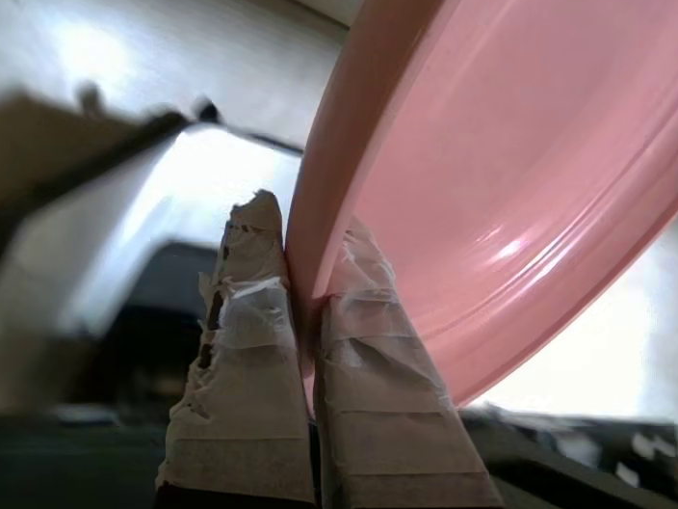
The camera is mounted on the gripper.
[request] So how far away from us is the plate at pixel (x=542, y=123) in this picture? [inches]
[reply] 7.6 inches
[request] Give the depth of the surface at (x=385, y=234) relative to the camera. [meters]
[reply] 0.173 meters
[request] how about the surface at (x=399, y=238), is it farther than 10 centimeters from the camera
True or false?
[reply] True
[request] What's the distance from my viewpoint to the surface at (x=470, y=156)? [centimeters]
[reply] 18.0 centimeters
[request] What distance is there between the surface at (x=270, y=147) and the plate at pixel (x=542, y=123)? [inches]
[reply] 13.0 inches
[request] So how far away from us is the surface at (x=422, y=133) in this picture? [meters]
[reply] 0.162 meters
